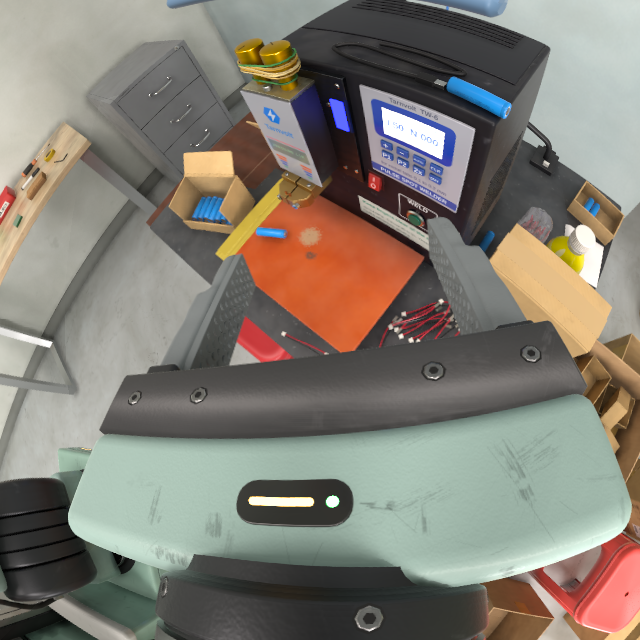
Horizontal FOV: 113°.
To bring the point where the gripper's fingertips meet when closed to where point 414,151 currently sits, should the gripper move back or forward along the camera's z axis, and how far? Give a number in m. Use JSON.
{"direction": "forward", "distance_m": 0.121}

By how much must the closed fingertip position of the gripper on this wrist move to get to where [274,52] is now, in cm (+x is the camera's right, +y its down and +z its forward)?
(-4.6, -19.7, 6.0)

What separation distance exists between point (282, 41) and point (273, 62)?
0.025 m

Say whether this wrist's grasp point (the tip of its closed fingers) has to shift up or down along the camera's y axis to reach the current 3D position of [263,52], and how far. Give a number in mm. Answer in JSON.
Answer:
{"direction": "up", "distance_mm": 201}

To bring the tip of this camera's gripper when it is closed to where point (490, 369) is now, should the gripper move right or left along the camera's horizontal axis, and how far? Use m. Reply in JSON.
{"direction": "right", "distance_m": 0.025}

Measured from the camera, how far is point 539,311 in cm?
33.0

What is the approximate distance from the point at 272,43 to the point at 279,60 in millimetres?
24

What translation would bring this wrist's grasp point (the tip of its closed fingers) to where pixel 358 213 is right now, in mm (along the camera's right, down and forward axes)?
(54, -138, 345)

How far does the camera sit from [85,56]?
0.900 metres

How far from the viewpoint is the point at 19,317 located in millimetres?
1415

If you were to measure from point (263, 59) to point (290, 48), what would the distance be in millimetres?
26

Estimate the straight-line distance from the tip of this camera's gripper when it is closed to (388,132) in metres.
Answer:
0.198

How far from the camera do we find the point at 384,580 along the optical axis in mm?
32

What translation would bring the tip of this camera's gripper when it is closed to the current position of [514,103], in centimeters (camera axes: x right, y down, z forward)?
(15.1, -14.5, 4.1)

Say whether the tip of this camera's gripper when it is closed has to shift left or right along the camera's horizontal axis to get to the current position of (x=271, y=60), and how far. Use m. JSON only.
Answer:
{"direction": "left", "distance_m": 0.049}

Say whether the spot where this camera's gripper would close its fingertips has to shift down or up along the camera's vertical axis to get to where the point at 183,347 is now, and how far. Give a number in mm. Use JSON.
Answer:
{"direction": "down", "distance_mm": 41}

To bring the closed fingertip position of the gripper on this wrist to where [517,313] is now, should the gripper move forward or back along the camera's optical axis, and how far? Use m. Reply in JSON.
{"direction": "back", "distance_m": 0.070}

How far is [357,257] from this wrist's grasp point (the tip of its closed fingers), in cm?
33.0

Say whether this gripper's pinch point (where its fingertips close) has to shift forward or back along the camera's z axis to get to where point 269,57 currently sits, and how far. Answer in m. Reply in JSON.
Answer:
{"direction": "forward", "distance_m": 0.064}

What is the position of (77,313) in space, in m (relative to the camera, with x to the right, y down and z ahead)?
(-1.558, -0.042, 1.683)
